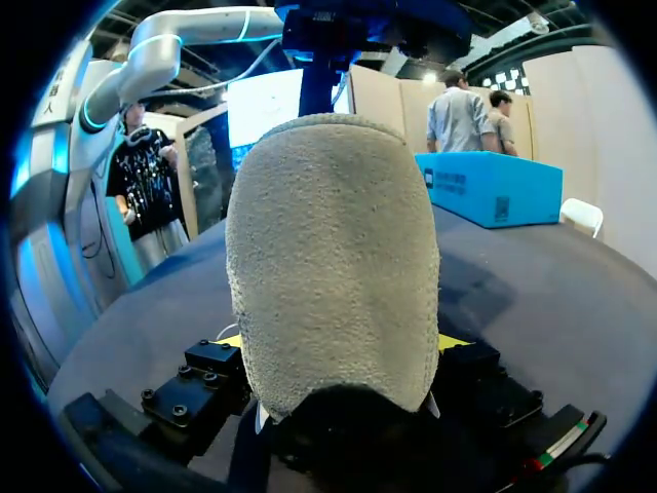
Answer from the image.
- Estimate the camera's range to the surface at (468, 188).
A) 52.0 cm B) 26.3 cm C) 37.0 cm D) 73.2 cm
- C
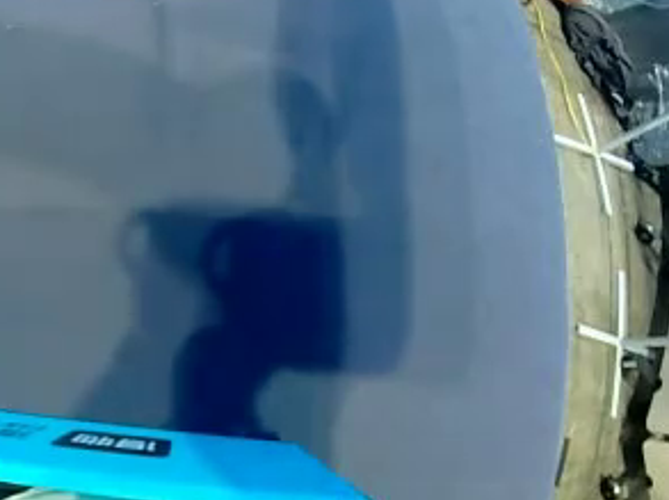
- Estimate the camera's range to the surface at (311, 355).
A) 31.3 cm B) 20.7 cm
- A
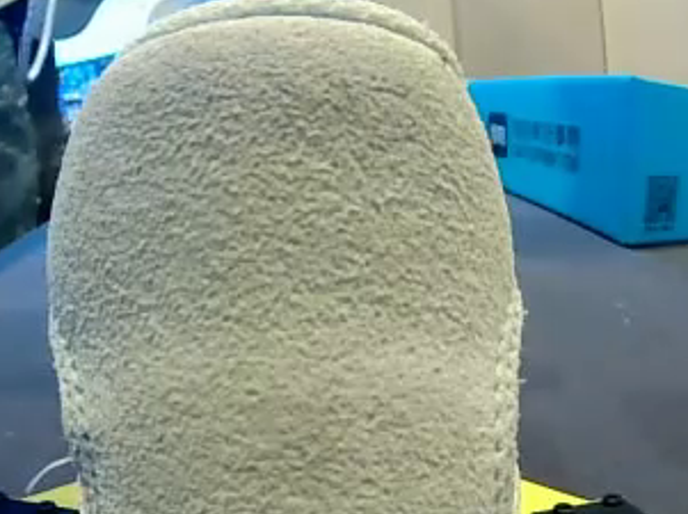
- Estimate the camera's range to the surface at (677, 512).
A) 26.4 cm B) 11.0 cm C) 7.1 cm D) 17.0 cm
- B
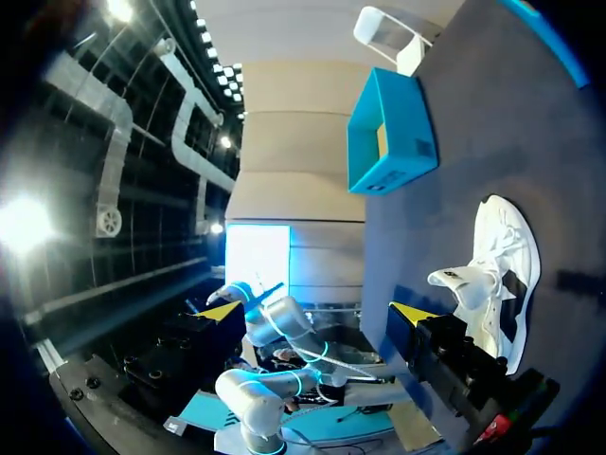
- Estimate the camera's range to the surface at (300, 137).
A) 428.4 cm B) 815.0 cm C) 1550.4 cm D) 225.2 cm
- D
